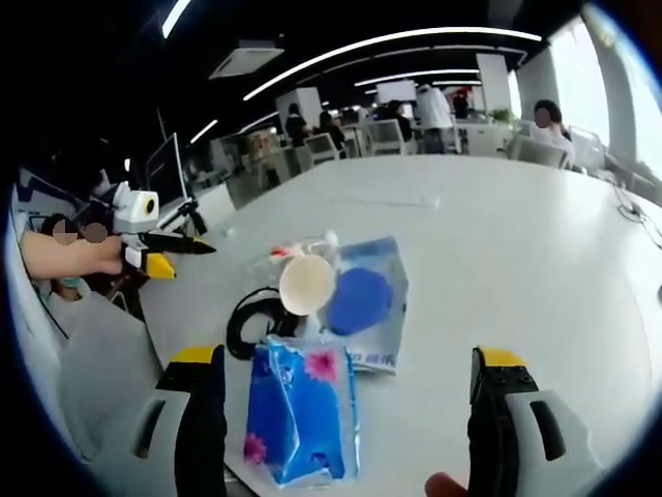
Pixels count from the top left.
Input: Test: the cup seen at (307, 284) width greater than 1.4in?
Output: Yes
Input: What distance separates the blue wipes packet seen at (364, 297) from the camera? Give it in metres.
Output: Maybe 0.279m.
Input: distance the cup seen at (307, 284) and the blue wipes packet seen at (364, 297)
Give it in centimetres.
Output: approx 7.5cm
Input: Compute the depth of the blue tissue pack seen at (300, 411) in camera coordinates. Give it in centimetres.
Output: 14.7cm, roughly.
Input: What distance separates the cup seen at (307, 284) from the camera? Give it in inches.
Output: I'd estimate 10.3in.
